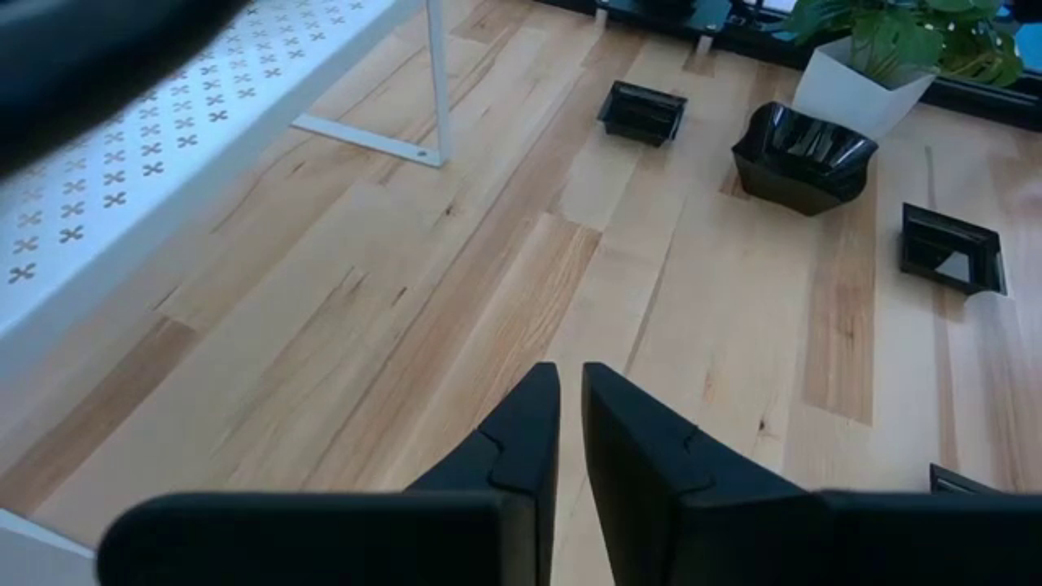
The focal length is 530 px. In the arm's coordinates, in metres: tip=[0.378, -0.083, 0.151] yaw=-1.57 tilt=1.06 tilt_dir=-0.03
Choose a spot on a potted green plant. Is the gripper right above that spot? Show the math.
Potted green plant: at (914, 41)
Going straight down, the gripper lands at: (531, 578)
Error right in the image ≈ 0.250 m
Error up in the image ≈ 0.297 m
Image right, in the arm's axes = (cos(yaw), sin(yaw)) = (cos(-1.57), sin(-1.57)) = (0.001, -1.000)
Image up, in the arm's axes = (-sin(yaw), cos(yaw)) = (1.000, 0.001)
Move = error right · image right + error up · image up = 0.250 · (0.001, -1.000) + 0.297 · (1.000, 0.001) = (0.297, -0.250) m
Goal = tip + move = (0.378, -0.083) + (0.297, -0.250) = (0.675, -0.333) m
Length of the move = √(0.297² + (-0.250)²) = 0.388 m
Lined up (within 0.02 m)? 0.388 ≥ 0.02, so no
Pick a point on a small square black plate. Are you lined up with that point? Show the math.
Small square black plate: at (950, 249)
Going straight down, the gripper lands at: (531, 578)
Error right in the image ≈ 0.289 m
Error up in the image ≈ 0.202 m
Image right, in the arm's axes = (cos(yaw), sin(yaw)) = (cos(-1.57), sin(-1.57)) = (0.001, -1.000)
Image up, in the arm's axes = (-sin(yaw), cos(yaw)) = (1.000, 0.001)
Move = error right · image right + error up · image up = 0.289 · (0.001, -1.000) + 0.202 · (1.000, 0.001) = (0.202, -0.289) m
Goal = tip + move = (0.378, -0.083) + (0.202, -0.289) = (0.580, -0.372) m
Length of the move = √(0.202² + (-0.289)²) = 0.353 m
Lined up (within 0.02 m)? 0.353 ≥ 0.02, so no
